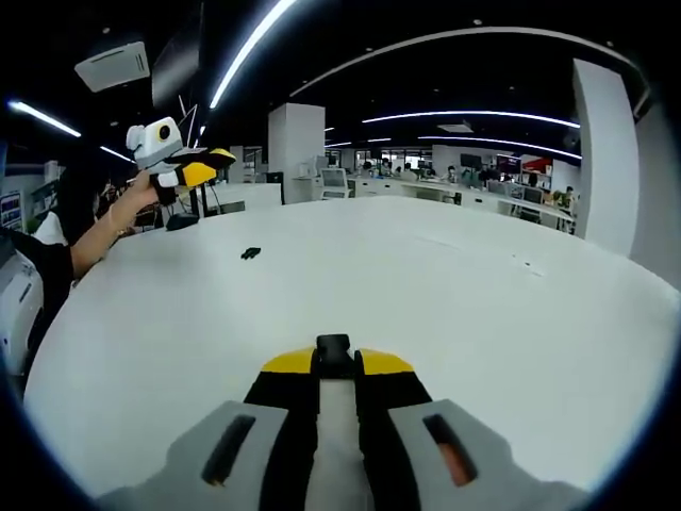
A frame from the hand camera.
1. Is the point at (237, 268) located more distant from the camera compared to the point at (208, 294)?
Yes
2. which one is more distant the wide white table at pixel (446, 289) or the point at (335, 444)
Use a full sentence.
Between the wide white table at pixel (446, 289) and the point at (335, 444), the one lying at greater depth is the wide white table at pixel (446, 289).
3. Please compute the straight-line distance between the point at (301, 118) and the point at (490, 266). Report lengths in centimetres. Use a full sentence.
The distance of the point at (301, 118) from the point at (490, 266) is about 524cm.
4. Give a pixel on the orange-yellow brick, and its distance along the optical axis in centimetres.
I can't find the orange-yellow brick in this picture.
